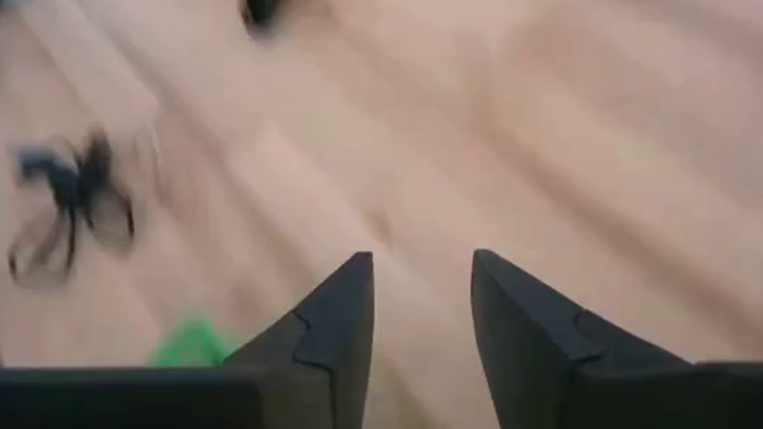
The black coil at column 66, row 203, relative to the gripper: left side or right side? Left.
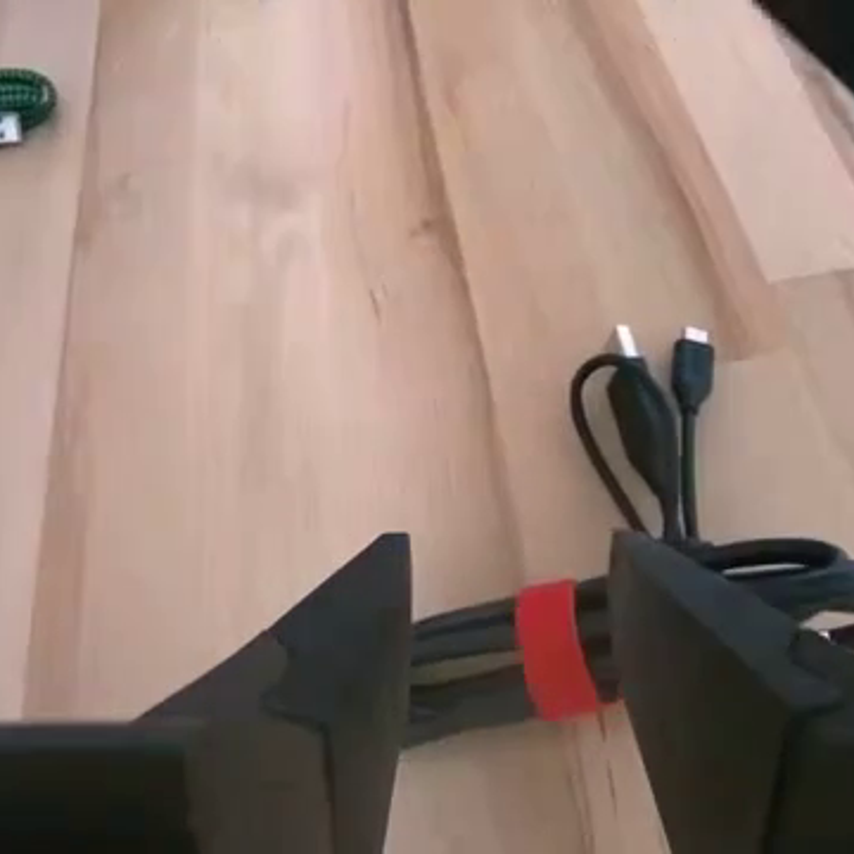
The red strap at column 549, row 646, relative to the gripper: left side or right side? Right.
